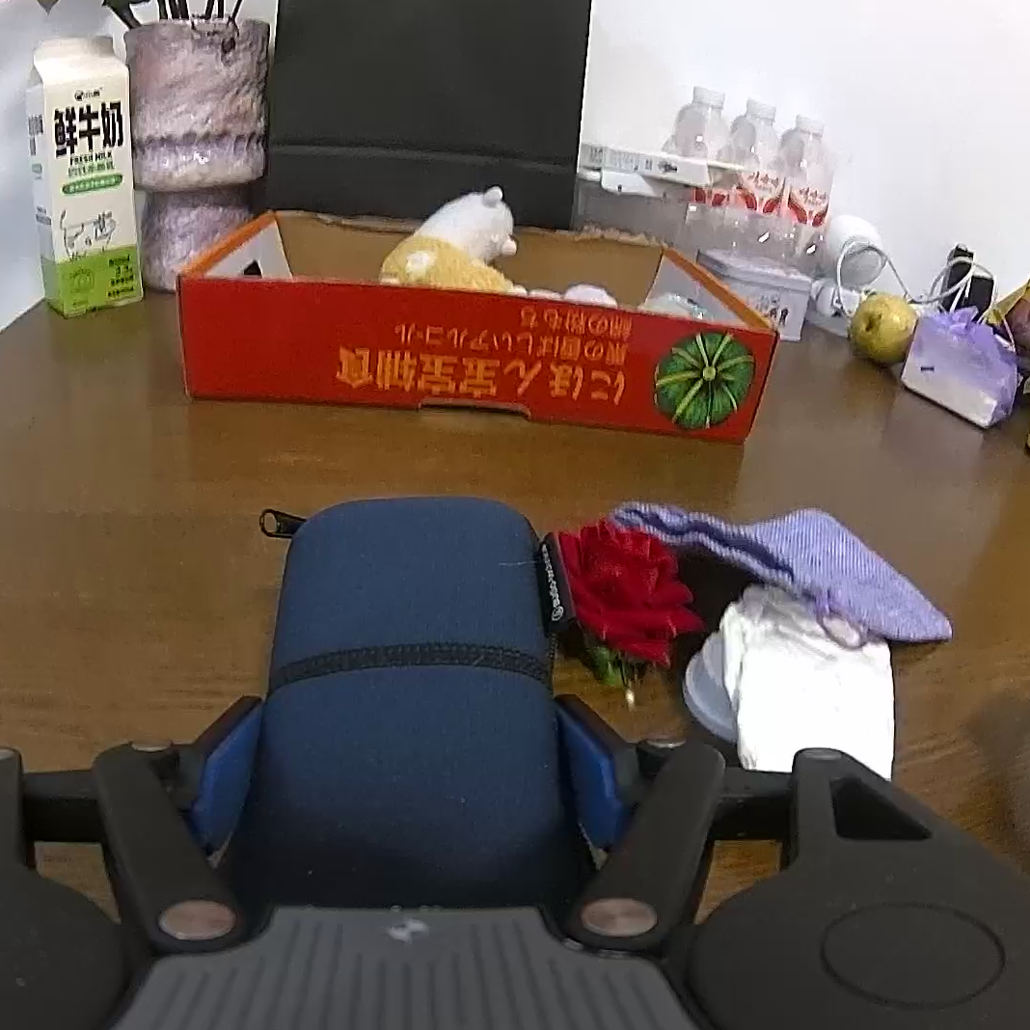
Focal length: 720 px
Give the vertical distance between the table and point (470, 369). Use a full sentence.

Point (470, 369) is 29mm above the table.

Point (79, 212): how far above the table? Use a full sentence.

Measured up from the table, point (79, 212) is at 86mm.

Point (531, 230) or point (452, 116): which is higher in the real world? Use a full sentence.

Of point (531, 230) and point (452, 116), point (452, 116) is higher.

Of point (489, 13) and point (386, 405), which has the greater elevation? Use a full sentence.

The one that's higher is point (489, 13).

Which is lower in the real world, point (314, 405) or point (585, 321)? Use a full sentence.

Of point (314, 405) and point (585, 321), point (314, 405) is lower.

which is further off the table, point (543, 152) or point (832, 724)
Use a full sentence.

Of point (543, 152) and point (832, 724), point (543, 152) is higher.

